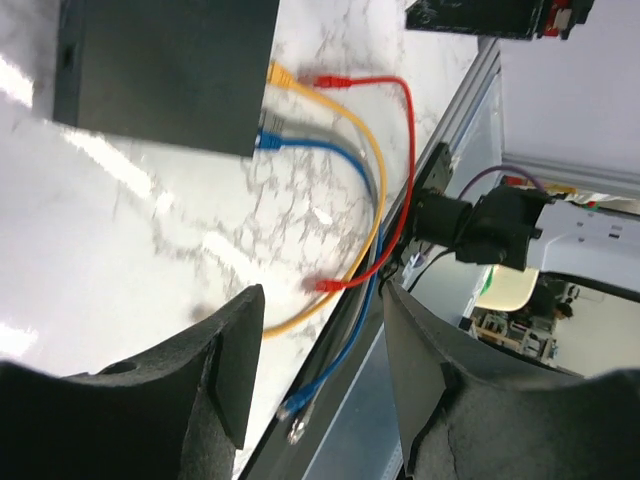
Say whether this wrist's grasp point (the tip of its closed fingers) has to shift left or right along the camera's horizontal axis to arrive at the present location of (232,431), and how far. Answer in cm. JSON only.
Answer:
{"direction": "left", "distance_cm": 2.2}

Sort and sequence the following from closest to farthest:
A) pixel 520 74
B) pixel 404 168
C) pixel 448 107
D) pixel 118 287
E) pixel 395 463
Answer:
pixel 118 287 < pixel 404 168 < pixel 448 107 < pixel 520 74 < pixel 395 463

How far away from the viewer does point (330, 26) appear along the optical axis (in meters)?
0.295

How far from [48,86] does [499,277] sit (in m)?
2.051

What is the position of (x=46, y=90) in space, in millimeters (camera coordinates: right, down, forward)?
(-121, -66, 168)

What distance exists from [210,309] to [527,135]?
2.204ft

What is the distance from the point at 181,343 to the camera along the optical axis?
0.089 m

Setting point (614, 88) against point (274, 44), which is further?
point (614, 88)

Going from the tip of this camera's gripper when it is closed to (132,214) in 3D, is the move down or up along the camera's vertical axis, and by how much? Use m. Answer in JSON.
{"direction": "up", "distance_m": 0.034}

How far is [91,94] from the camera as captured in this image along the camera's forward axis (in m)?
0.159

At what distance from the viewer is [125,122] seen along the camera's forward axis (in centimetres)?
17.3

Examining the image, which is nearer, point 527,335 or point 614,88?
point 614,88

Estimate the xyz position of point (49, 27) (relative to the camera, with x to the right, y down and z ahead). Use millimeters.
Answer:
(-116, -90, 163)

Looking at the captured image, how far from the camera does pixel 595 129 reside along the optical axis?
0.631 metres

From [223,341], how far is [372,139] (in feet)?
0.951

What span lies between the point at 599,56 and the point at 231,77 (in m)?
0.564

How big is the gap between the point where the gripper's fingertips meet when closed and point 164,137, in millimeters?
111

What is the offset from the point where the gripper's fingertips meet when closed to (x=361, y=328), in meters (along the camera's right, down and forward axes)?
(0.045, 0.087, 0.328)

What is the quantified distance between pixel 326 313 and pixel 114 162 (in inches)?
10.48

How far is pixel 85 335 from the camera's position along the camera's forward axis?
0.213 m

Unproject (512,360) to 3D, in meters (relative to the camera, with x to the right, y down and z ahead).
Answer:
(0.039, 0.025, 0.080)

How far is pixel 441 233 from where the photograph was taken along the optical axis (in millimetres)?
462

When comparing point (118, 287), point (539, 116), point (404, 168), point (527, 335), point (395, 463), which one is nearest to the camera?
point (118, 287)

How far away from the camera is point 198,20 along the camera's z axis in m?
0.187

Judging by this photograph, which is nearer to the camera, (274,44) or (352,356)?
(274,44)

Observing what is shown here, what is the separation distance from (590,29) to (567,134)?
0.192 meters

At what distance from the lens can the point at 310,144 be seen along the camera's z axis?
12.01 inches
